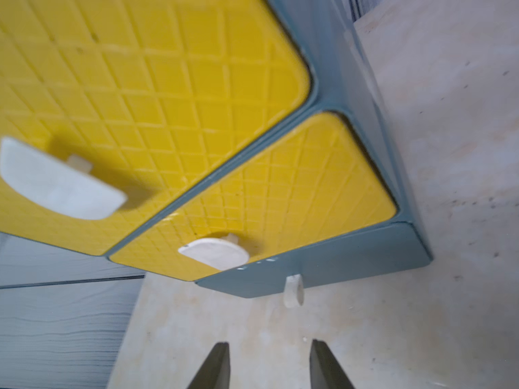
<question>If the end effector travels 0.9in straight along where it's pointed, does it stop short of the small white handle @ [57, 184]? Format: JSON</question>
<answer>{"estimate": false}</answer>
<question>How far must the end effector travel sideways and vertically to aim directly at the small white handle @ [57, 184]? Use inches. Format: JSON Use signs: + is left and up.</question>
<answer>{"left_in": 3.0, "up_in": 2.4}</answer>
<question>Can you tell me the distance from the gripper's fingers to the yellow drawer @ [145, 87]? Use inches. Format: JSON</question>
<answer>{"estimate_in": 3.7}</answer>
